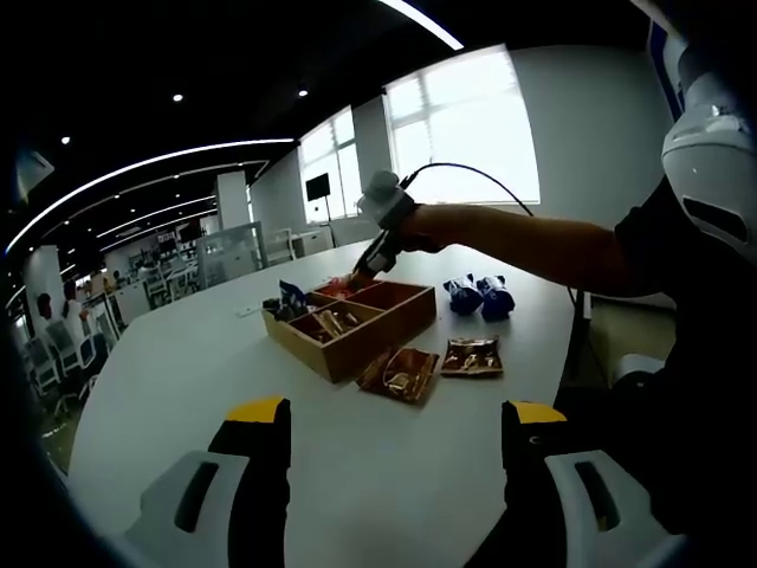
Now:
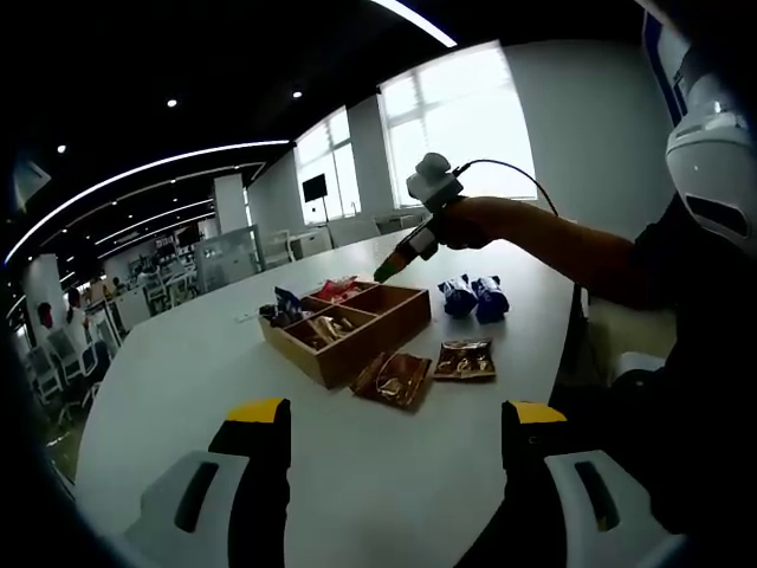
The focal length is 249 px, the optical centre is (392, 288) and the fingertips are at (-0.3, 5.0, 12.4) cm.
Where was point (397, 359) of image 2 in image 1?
[404, 354]
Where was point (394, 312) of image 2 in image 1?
[399, 309]
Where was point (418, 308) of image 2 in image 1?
[422, 305]
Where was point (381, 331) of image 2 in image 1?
[386, 327]
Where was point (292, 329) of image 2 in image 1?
[297, 323]
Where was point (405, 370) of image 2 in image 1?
[412, 365]
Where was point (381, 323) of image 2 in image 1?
[386, 319]
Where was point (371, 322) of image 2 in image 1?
[377, 317]
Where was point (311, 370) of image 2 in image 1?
[316, 365]
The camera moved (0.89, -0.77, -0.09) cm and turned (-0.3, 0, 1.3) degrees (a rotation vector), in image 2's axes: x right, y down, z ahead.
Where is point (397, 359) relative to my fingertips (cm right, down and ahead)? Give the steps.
Same point in image 1: (404, 354)
Lens distortion: small
Corrected for the turn = (404, 354) rotated by (0.3, 0, -1.3) degrees = (405, 352)
Disparity in x = 405 - 397 = 8 px, too small to triangulate
Estimated depth ~ 25.6 cm
Right of the camera ~ 0.5 cm
Down from the camera ~ 7.6 cm
Offset = (right, down, depth) - fingertips = (0.5, 7.6, 25.6) - (-0.3, 5.0, 12.4) = (0.8, 2.6, 13.2) cm
Would the fingertips close on that exact spot? no
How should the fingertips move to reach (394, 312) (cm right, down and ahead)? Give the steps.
Same point in image 1: (399, 309)
Lens distortion: small
Corrected for the turn = (399, 309) rotated by (0.3, 0, -1.3) degrees = (399, 308)
Disparity in x = 399 - 394 = 5 px, too small to triangulate
Estimated depth ~ 32.6 cm
Right of the camera = (x - centre x) * depth / focal length = (394 - 392) * 32.6 / 249 = 0.3 cm
Down from the camera = (y - centre y) * depth / focal length = (312 - 288) * 32.6 / 249 = 3.1 cm
Offset = (right, down, depth) - fingertips = (0.3, 3.1, 32.6) - (-0.3, 5.0, 12.4) = (0.6, -1.9, 20.2) cm
Would the fingertips close on that exact spot? no
